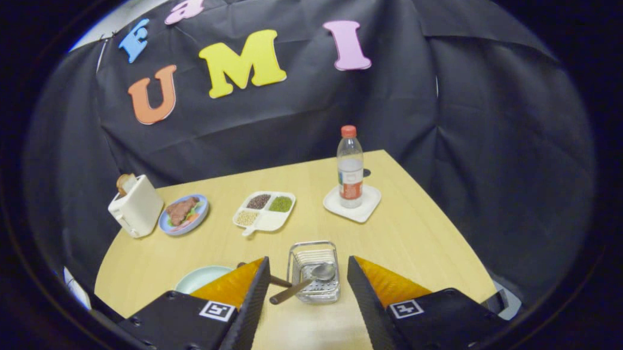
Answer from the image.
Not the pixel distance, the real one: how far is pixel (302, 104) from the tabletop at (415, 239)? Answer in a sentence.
The distance separating pixel (302, 104) and the tabletop at (415, 239) is roughly 0.704 m.
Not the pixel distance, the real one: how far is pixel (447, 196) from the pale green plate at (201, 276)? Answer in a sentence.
The distance separating pixel (447, 196) and the pale green plate at (201, 276) is roughly 1.038 m.
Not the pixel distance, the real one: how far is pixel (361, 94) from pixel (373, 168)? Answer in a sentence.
The distance separating pixel (361, 94) and pixel (373, 168) is roughly 0.395 m.
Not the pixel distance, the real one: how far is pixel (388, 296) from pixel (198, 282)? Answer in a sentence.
The distance separating pixel (388, 296) and pixel (198, 282) is roughly 0.395 m.
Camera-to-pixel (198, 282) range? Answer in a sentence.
The scene depth at pixel (198, 282) is 0.288 m.
